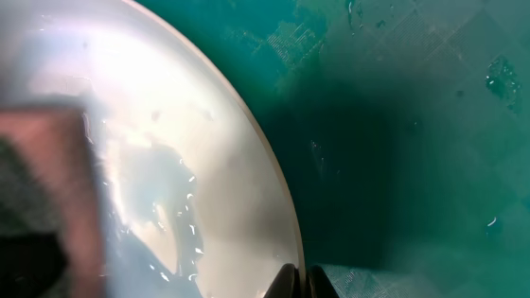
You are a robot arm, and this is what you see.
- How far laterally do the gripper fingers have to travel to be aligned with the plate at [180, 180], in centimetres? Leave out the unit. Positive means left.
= 4.5
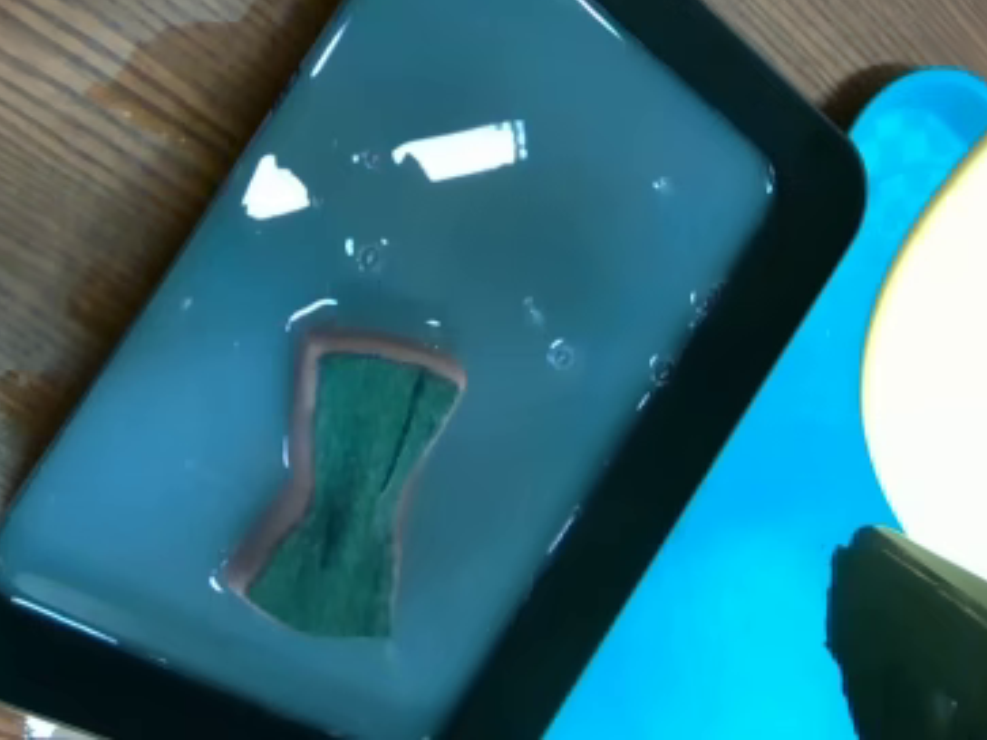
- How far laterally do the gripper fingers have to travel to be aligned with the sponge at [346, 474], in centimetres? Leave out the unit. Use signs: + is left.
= 1.8
